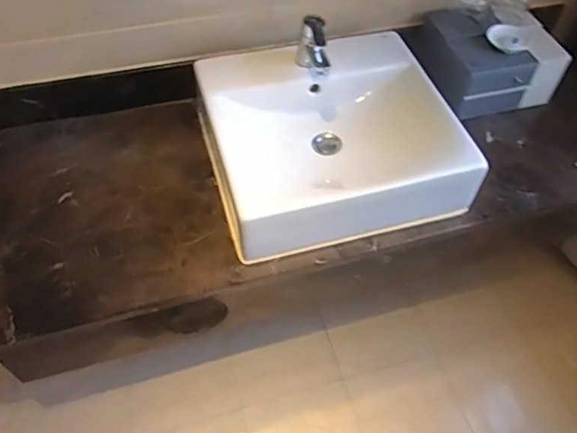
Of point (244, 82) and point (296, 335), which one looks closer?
point (244, 82)

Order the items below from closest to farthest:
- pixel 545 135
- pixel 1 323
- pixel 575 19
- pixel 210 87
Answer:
pixel 1 323 → pixel 210 87 → pixel 545 135 → pixel 575 19

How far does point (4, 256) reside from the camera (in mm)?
924

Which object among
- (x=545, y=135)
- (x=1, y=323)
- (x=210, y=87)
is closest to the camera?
(x=1, y=323)

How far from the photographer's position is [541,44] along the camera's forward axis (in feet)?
3.656

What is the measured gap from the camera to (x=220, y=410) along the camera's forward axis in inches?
56.02

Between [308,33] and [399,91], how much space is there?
225 millimetres

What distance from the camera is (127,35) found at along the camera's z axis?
3.392 feet

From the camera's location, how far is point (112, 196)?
1.001m

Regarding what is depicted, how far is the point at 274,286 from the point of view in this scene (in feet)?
3.198

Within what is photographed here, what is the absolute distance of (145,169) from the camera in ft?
3.434

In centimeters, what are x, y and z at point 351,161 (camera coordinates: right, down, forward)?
(13.0, -11.2, 104.3)

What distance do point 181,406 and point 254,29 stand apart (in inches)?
38.95

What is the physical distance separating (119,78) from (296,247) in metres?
0.542

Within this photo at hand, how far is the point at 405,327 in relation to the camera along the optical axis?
4.991 ft

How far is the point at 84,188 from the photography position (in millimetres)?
1021

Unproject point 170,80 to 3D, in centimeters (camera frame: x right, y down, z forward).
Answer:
(-26.1, -30.1, 113.5)

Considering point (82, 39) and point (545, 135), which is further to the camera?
point (545, 135)

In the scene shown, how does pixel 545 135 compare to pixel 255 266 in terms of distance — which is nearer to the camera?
pixel 255 266

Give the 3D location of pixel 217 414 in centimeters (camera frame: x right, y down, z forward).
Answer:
(-19.2, 53.8, 141.8)

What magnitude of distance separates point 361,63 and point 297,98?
0.536ft

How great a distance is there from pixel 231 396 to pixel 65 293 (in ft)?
2.344

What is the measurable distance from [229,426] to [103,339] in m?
0.594
